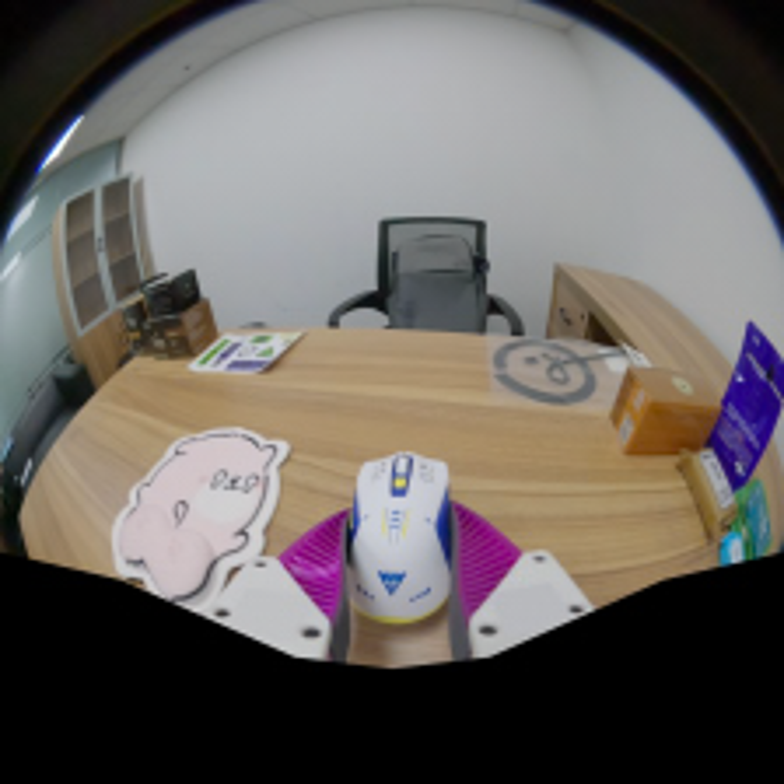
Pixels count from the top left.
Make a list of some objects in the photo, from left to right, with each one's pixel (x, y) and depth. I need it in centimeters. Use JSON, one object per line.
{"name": "brown cardboard box", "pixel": [187, 334], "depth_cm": 49.4}
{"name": "pink pig mouse pad", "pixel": [204, 509], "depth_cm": 23.8}
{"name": "black office chair", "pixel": [432, 271], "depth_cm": 99.1}
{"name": "wooden cabinet", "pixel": [572, 313], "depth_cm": 86.0}

